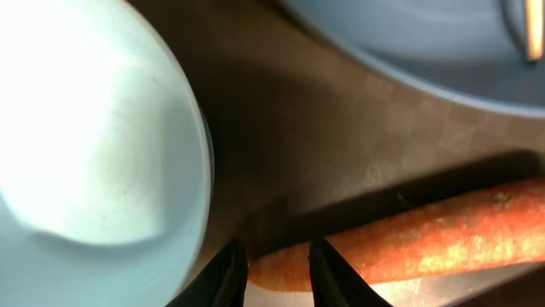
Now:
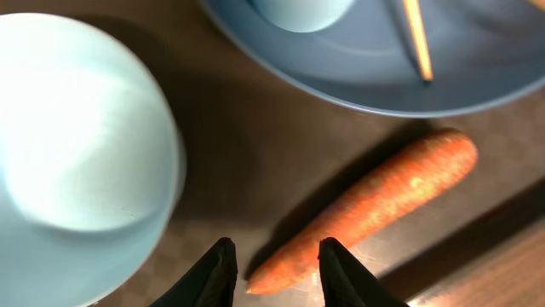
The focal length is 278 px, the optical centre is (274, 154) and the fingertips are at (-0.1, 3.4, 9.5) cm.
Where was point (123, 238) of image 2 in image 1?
[143, 253]
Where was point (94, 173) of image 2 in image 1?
[104, 176]
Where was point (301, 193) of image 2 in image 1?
[339, 196]
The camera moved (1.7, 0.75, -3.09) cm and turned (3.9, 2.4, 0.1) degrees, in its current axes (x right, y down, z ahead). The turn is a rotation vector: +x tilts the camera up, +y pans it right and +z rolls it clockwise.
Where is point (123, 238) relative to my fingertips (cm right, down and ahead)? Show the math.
Match in image 1: (143, 253)
Lens distortion: small
Without the rotation = (143, 253) rotated by (-3.9, -2.4, -0.1) degrees = (125, 278)
Disparity in y = 278 - 238 = 40 px
Pixels from centre = 278 - 154 = 124 px
Depth = (focal length * move down - pixels from centre * move ahead) / disparity = (278 * 0.75 - 124 * (-3.09)) / 40 = (208.5 - (-383.16)) / 40 = 591.66 / 40 = 14.8 cm
Right of the camera ~ -8.2 cm
Down from the camera ~ 4.5 cm
From the fingertips = (right, down, depth) - fingertips = (-8.2, 4.5, 14.8) - (-0.1, 3.4, 9.5) = (-8.1, 1.1, 5.3) cm
Between the fingers? no
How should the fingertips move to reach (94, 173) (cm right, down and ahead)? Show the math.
Match in image 1: (104, 176)
Lens distortion: small
Without the rotation = (104, 176) rotated by (-3.9, -2.4, -0.1) degrees = (86, 196)
Disparity in y = 196 - 173 = 23 px
Pixels from centre = 196 - 154 = 42 px
Depth = (focal length * move down - pixels from centre * move ahead) / disparity = (278 * 0.75 - 42 * (-3.09)) / 23 = (208.5 - (-129.78)) / 23 = 338.28 / 23 = 14.7 cm
Right of the camera ~ -9.7 cm
Down from the camera ~ 1.0 cm
From the fingertips = (right, down, depth) - fingertips = (-9.7, 1.0, 14.7) - (-0.1, 3.4, 9.5) = (-9.6, -2.4, 5.2) cm
Between the fingers? no
